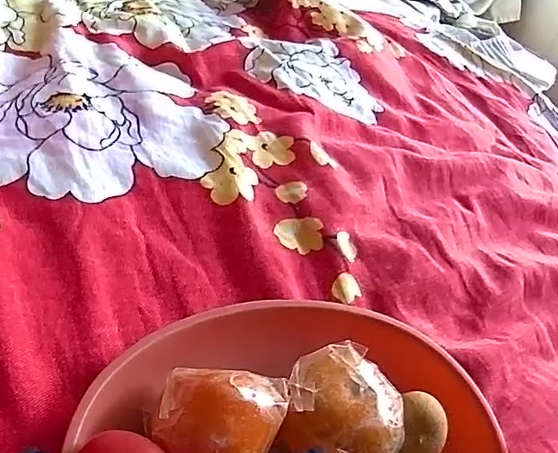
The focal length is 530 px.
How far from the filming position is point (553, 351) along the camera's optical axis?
0.854ft

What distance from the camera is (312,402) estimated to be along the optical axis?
0.155 metres

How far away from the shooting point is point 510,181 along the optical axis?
34.8 cm

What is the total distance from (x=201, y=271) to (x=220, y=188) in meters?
0.046

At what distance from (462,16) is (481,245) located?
164.4cm

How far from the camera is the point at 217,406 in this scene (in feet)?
0.446

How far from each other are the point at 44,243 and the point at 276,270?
9.1cm

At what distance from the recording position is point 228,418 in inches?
5.31

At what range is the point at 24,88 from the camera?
0.833 feet

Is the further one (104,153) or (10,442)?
(104,153)

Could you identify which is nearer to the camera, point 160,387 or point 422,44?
point 160,387

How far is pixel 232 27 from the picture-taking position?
42.1 centimetres

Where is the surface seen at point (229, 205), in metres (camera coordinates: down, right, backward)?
(-0.009, -0.021, -0.230)

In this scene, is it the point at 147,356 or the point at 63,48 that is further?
the point at 63,48

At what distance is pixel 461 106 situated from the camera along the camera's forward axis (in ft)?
1.525

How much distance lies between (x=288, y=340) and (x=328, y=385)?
27mm

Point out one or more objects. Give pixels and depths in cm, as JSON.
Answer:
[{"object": "bowl", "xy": [473, 403], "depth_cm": 18.7}]

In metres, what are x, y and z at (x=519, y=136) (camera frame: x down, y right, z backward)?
(-0.095, 0.235, -0.476)
